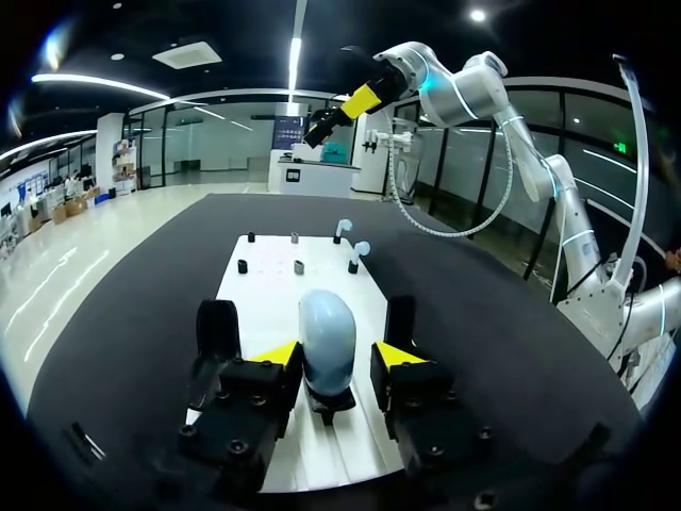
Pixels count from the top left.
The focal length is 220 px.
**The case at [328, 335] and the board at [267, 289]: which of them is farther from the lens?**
That's the board.

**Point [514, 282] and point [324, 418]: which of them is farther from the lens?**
That's point [514, 282].

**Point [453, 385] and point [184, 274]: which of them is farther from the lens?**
That's point [184, 274].

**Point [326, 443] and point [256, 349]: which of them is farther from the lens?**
That's point [256, 349].

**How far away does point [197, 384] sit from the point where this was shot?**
Maybe 84 mm.

